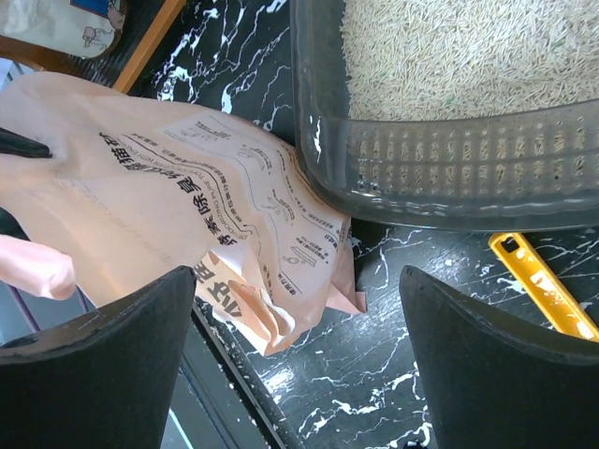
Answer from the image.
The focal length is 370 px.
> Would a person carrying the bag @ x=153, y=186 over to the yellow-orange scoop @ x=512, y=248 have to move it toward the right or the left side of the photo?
right
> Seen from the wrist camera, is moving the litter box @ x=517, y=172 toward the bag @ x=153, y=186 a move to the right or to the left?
left
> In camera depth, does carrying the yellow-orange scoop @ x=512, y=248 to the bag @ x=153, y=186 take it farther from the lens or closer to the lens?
closer
